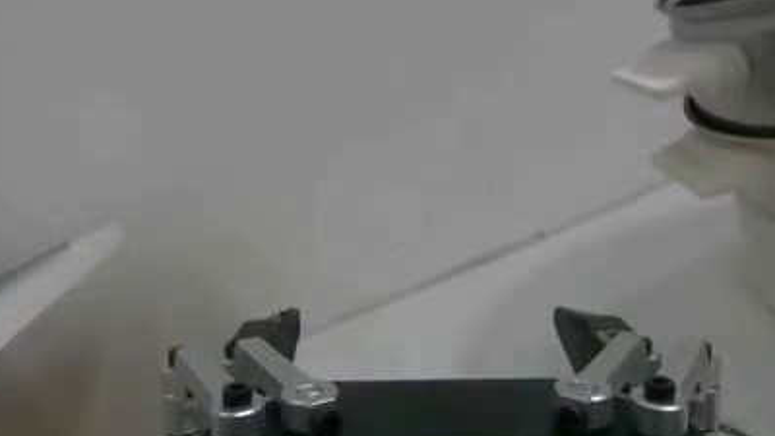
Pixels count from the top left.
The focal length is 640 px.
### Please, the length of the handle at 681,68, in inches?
~3 inches

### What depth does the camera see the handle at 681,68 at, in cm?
~33 centimetres

